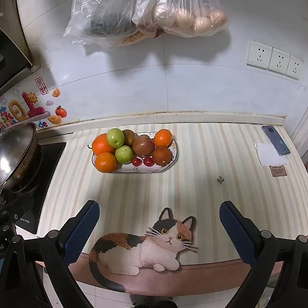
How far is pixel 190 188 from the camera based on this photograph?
1.351 ft

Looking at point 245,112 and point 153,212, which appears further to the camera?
point 245,112

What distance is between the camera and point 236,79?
421 millimetres

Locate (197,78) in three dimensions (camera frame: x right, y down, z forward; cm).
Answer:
(14.1, -24.9, 44.1)

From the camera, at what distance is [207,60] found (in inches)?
15.10

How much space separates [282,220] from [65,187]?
0.714 metres

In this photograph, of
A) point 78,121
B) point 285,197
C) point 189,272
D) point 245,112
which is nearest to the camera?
point 189,272

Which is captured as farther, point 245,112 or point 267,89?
point 245,112

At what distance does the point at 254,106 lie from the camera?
49.5 centimetres

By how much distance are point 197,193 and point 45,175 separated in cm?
57.1

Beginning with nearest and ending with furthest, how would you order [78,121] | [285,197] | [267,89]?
[285,197] < [267,89] < [78,121]

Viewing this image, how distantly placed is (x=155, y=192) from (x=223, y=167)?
22.6cm

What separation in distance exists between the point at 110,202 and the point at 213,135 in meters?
0.421

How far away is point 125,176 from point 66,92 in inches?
15.64

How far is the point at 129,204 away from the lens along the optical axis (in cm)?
40.3

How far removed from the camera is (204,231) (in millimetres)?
332

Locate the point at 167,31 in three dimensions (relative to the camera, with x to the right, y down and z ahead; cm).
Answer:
(3.0, -29.3, 27.3)

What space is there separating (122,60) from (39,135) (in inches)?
24.03

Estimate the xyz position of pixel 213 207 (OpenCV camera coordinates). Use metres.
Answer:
(0.161, 0.143, 0.368)

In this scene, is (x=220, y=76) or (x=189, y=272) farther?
(x=220, y=76)

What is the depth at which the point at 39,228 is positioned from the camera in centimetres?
36.4

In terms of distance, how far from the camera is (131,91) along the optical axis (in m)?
0.494

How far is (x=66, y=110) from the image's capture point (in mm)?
551
